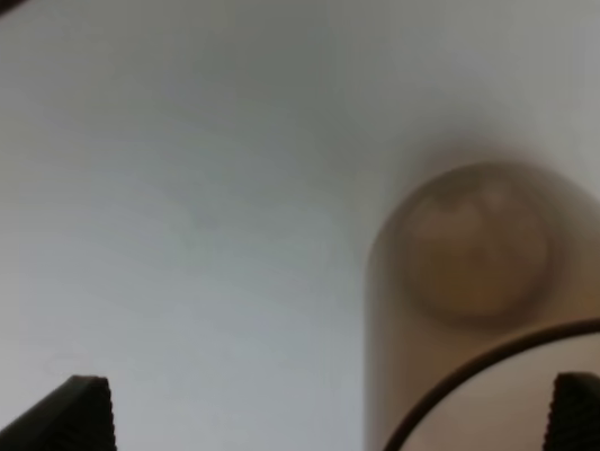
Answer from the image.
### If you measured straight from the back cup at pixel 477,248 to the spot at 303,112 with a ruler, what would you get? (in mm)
60 millimeters

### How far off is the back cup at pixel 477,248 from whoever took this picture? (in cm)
18.5 centimeters

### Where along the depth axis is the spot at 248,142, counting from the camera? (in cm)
17.9 centimeters

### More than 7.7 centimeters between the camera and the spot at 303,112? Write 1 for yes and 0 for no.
1

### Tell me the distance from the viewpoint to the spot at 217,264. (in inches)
7.5 inches

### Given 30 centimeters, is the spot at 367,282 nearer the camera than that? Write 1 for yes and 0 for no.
1

